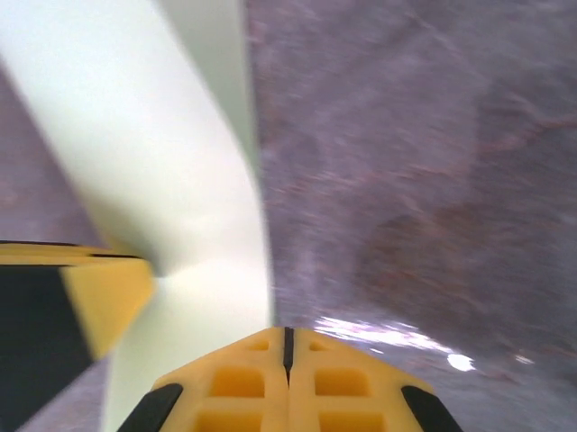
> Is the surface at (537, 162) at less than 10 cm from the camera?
Yep
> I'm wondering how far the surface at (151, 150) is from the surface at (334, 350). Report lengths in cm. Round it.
~11 cm
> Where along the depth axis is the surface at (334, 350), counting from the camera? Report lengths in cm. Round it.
~8 cm
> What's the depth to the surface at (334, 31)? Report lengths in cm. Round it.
~9 cm
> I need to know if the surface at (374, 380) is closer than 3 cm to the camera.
Nope
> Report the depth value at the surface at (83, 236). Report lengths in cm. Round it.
~19 cm
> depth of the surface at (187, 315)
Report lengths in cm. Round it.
~15 cm
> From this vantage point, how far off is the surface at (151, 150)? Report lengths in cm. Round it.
~14 cm
